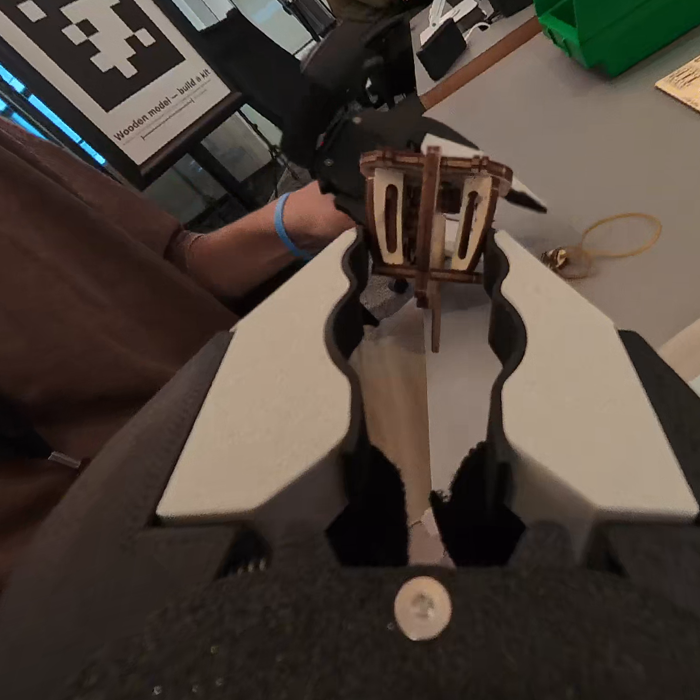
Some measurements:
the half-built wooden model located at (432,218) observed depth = 12.1 cm
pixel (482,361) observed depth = 30.6 cm
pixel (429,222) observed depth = 12.1 cm
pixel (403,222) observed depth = 13.1 cm
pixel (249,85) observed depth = 130.1 cm
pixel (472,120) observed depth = 59.0 cm
